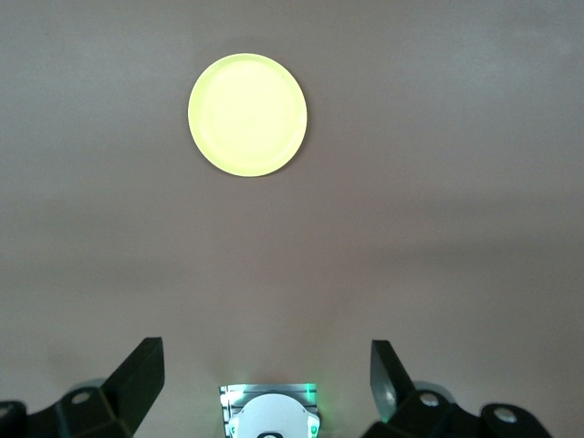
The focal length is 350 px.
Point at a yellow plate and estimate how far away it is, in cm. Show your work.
Pixel: (248, 118)
Edge pixels: (204, 71), (290, 157)
Span in pixels = √((290 − 204)² + (157 − 71)²) = 122 px
Physical span ≈ 18.5 cm
Depth = focal length × physical span / span in pixels = 350 × 18.5 / 122 = 53.1 cm
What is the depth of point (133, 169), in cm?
59.0
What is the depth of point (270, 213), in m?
0.610
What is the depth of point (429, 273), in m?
0.638
